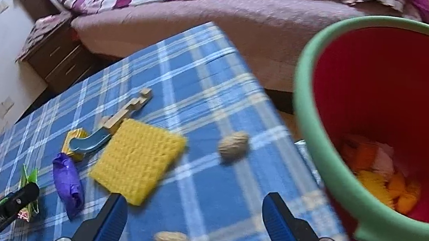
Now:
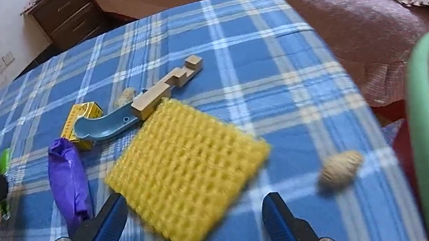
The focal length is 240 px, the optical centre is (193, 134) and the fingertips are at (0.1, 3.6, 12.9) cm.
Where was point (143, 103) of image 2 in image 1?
[111, 124]
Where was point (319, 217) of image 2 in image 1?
[220, 178]
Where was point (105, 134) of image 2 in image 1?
[90, 147]
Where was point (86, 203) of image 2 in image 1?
[78, 189]
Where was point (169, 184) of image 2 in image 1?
[124, 168]
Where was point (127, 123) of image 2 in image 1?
[104, 139]
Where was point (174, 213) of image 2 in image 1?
[126, 184]
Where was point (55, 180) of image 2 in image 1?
[58, 180]
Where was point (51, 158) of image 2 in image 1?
[55, 166]
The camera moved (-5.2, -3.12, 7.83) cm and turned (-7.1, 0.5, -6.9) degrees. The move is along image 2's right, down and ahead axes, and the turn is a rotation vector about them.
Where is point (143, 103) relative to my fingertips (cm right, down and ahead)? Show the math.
Match in image 1: (111, 124)
Lens distortion: too large to triangulate
Estimated depth ≈ 16.6 cm
Right of the camera = (x − centre x) × depth / focal length = (143 − 193) × 16.6 / 240 = -3.5 cm
Down from the camera = (y − centre y) × depth / focal length = (103 − 134) × 16.6 / 240 = -2.1 cm
Offset = (right, down, depth) − fingertips = (-3.5, -2.1, 16.6) − (0.1, 3.6, 12.9) = (-3.6, -5.7, 3.7) cm
Between the fingers? no
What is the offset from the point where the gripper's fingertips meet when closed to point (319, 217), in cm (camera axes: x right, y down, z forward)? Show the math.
Match in image 1: (220, 178)
Lens distortion: too large to triangulate
Estimated depth ≈ 11.3 cm
Right of the camera ≈ 6.9 cm
Down from the camera ≈ 4.5 cm
Offset = (right, down, depth) − fingertips = (6.9, 4.5, 11.3) − (0.1, 3.6, 12.9) = (6.8, 0.9, -1.6) cm
Between the fingers? no
